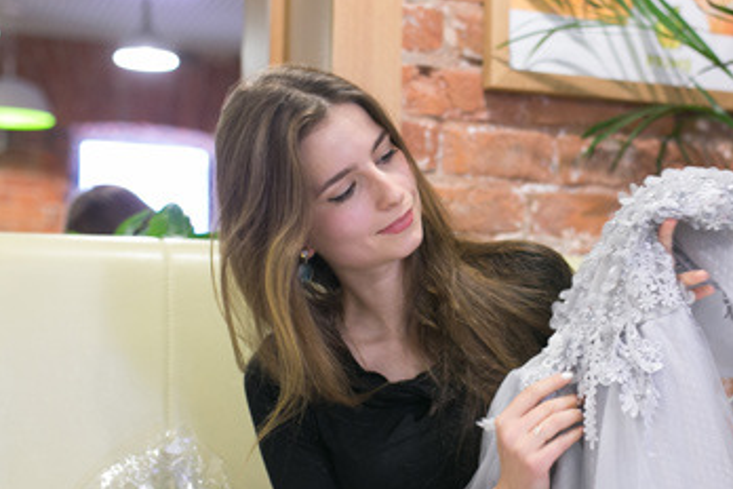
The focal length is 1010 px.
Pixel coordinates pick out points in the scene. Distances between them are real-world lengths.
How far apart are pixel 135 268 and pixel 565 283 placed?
0.64 metres

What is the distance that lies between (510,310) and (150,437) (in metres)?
0.56

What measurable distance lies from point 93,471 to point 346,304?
43cm

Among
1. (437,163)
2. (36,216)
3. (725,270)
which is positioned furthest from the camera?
(36,216)

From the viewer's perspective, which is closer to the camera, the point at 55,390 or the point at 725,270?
the point at 725,270

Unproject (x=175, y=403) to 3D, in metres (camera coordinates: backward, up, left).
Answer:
(-1.54, -0.24, 0.28)

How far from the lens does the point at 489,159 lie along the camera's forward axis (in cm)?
192

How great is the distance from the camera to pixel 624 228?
101cm

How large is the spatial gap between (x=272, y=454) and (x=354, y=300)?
0.28m

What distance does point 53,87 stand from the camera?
12.7 ft

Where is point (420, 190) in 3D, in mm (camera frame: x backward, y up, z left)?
(-1481, 78, -79)

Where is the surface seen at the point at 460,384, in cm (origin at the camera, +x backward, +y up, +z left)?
(-135, -19, -13)

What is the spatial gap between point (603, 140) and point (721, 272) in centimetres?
104

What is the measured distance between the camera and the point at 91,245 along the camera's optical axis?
154cm

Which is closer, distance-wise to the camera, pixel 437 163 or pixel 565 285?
pixel 565 285

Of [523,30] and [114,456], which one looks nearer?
[114,456]

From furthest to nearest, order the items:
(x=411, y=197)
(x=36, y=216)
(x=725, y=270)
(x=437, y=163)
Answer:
(x=36, y=216), (x=437, y=163), (x=411, y=197), (x=725, y=270)

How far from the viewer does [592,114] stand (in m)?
1.99

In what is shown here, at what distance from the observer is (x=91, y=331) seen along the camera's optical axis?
1.51 meters

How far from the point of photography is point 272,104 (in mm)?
1371

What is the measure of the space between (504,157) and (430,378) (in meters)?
0.69

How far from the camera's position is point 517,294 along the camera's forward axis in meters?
1.44

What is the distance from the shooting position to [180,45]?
165 inches
